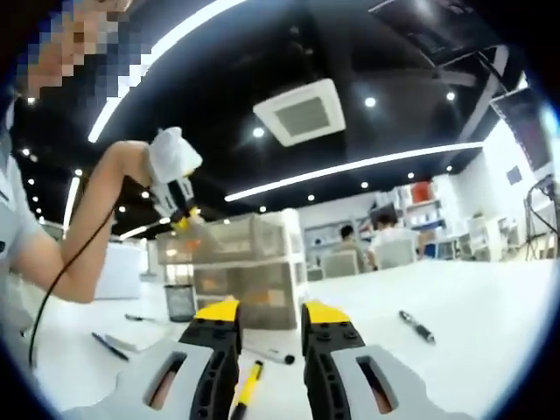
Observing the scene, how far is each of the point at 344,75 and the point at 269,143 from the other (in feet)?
5.267

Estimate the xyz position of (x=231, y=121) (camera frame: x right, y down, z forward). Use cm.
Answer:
(-58.9, -130.9, 225.9)

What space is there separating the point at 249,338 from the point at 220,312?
0.262 meters

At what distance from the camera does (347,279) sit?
88.1cm

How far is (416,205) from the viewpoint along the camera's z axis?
12.964 ft

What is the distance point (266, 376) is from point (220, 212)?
532.1 cm

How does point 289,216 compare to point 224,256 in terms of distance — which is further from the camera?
point 289,216

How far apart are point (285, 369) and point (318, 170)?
387.7 cm

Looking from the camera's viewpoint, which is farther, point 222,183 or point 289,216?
point 222,183

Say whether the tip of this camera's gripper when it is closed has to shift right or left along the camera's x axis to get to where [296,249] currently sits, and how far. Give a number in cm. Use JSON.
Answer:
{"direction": "right", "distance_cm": 3.6}

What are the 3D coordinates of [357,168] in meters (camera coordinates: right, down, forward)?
(1.908, -1.112, 3.876)

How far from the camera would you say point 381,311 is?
29.8 cm

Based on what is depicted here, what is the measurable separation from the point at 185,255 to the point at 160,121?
259.6 centimetres

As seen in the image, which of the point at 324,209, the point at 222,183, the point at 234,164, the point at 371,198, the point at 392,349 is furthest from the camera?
the point at 324,209

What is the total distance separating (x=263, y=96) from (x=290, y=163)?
5.384 feet

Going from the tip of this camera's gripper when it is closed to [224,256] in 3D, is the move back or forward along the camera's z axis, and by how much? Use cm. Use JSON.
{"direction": "forward", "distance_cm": 11.7}

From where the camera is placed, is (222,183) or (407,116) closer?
(407,116)

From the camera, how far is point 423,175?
13.347ft

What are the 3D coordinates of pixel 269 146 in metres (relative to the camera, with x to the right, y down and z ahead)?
(-0.089, -1.154, 2.905)

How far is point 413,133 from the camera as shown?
8.362 feet

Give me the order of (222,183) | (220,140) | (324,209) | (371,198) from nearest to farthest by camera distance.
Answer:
(220,140), (222,183), (371,198), (324,209)

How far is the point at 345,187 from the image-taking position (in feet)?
15.702

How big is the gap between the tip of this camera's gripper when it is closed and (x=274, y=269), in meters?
0.207

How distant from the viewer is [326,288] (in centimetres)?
73.7

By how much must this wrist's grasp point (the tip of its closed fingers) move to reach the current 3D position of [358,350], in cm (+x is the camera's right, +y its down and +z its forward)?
(1.9, -0.8, -7.9)

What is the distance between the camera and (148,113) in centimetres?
175.1

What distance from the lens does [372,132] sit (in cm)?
265.8
